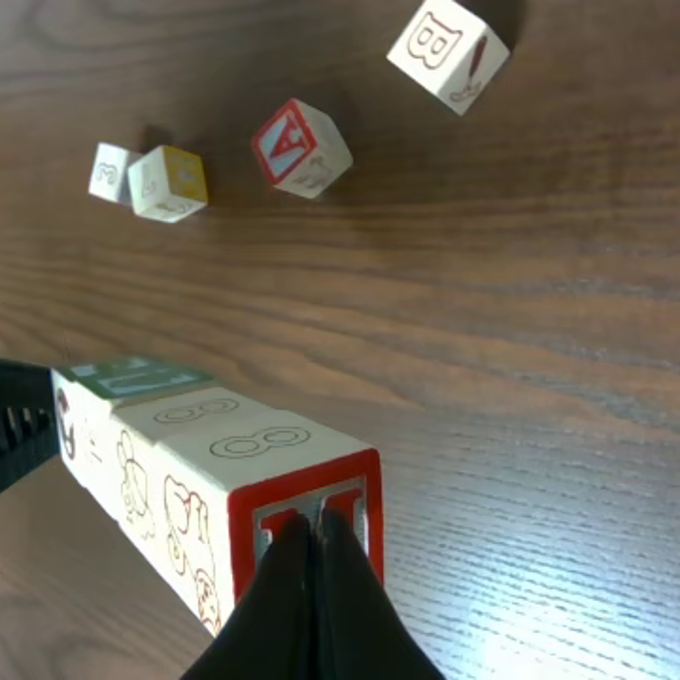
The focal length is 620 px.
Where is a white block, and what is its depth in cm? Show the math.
Pixel: (112, 159)
Edge pixels: (108, 199), (118, 147)
Apparent size = sqrt((118 - 108)^2 + (199 - 147)^2) = 53 px
Actual size: about 3.0 cm
Distance from the camera = focal length * actual size / apparent size = 620 * 3.0 / 53 = 35.1 cm
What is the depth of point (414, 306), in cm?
27.1
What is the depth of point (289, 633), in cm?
6.3
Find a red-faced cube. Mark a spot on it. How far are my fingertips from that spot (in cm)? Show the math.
Where the fingertips would meet: at (296, 562), depth: about 9.5 cm
Red-faced cube: at (301, 152), depth: about 27.1 cm
Forward = object depth - fingertip depth = 27.1 - 9.5 = 17.6 cm
Right of the fingertips: about 0.2 cm
Down from the fingertips: about -11.7 cm
Total distance = sqrt(forward^2 + right^2 + down^2) = sqrt(17.6^2 + 0.2^2 + (-11.7)^2) = 21.1 cm
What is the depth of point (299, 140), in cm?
27.2
